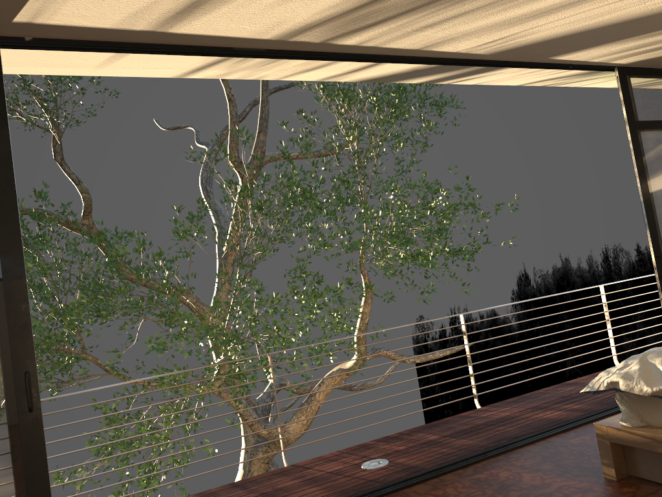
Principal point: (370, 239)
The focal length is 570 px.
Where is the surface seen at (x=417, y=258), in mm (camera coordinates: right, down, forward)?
(598, 237, 7281)

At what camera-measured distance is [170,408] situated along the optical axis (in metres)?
6.93

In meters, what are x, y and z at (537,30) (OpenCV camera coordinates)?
(0.94, -1.18, 3.21)

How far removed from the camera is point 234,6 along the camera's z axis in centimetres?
245

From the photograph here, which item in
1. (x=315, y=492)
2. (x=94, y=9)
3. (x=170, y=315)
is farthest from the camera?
(x=170, y=315)

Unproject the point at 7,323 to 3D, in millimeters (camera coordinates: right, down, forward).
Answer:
(-1553, 358, 2440)

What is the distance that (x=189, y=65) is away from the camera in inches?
133

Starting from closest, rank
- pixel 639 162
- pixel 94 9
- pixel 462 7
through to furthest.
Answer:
pixel 94 9, pixel 462 7, pixel 639 162

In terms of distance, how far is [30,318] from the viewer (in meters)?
2.47

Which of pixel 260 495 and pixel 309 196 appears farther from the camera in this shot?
pixel 309 196

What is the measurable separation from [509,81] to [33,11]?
3.49 meters

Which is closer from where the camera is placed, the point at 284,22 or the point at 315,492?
the point at 284,22

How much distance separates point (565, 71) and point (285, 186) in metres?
4.48

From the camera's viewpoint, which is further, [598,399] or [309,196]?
[309,196]

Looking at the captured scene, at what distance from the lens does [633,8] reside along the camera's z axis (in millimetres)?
2949

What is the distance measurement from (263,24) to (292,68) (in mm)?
941

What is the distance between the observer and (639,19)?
3.16 metres

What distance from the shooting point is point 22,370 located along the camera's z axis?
2.44 m

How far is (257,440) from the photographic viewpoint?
11.4 m

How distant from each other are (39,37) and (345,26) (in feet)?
4.67

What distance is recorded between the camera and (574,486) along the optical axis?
2.81 meters

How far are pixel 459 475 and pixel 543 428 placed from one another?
2.90 ft

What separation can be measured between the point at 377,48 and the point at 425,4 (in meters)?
0.72
